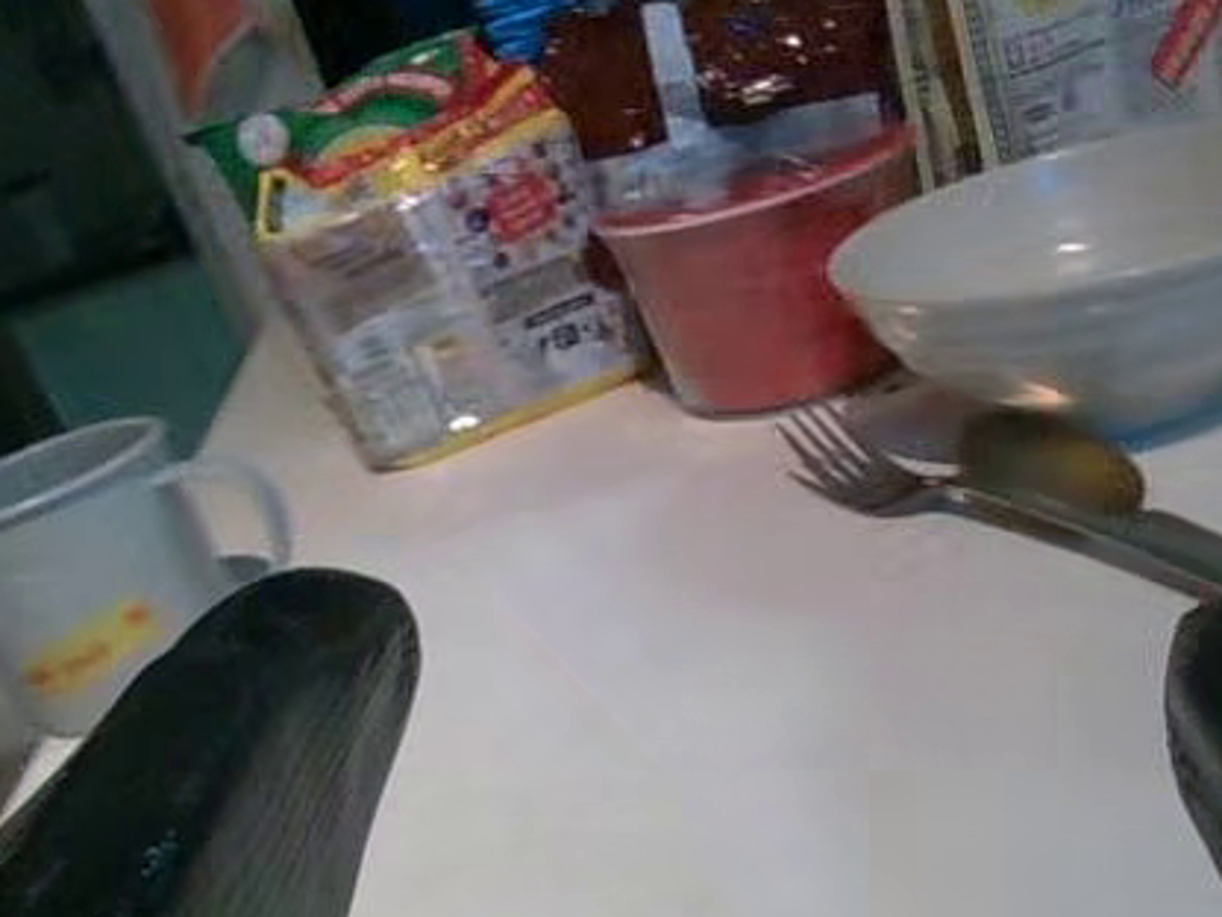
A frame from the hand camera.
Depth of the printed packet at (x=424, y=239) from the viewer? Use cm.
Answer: approx. 49 cm
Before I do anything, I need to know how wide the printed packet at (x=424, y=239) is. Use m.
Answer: approx. 0.13 m
